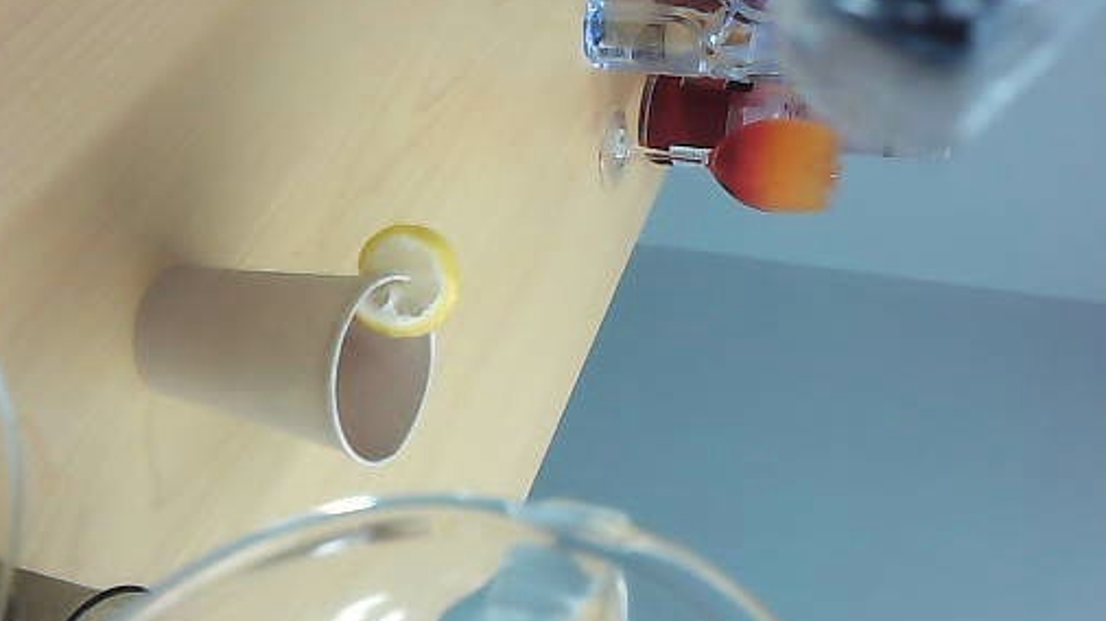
the beige paper cup major axis length: 4.4 in
the beige paper cup aperture needed: 2.2 in
